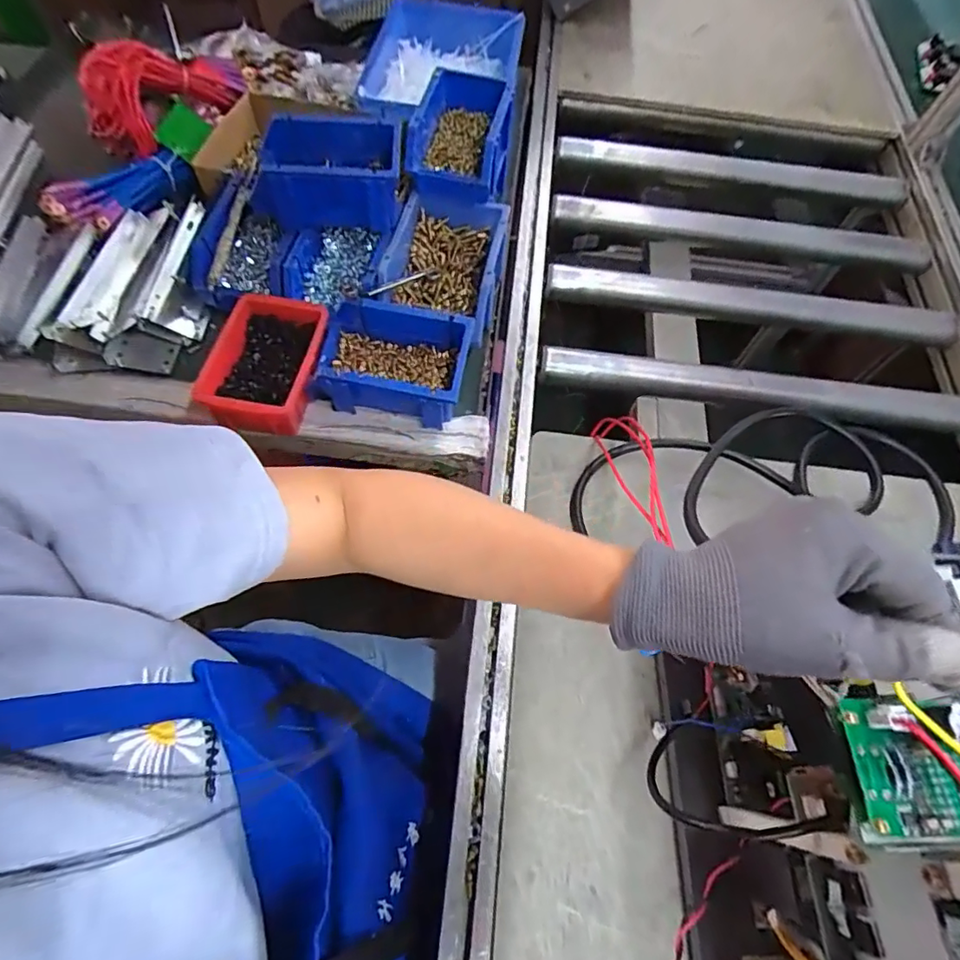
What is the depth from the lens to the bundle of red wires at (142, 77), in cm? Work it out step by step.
Edges: (79, 87), (246, 87)
Physical size across the line of sight ~ 21.7 cm
Size in the image = 246 - 79 = 167 px
Focal length ~ 530 px
Depth = focal length * physical size / size in the image = 530 * 21.7 / 167 = 68.9 cm
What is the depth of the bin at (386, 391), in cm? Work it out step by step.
Edges: (321, 349), (463, 376)
Physical size across the line of sight ~ 15.3 cm
Size in the image = sqrt((463 - 321)**2 + (376 - 349)**2) = 145 px
Depth = focal length * physical size / size in the image = 530 * 15.3 / 145 = 55.9 cm
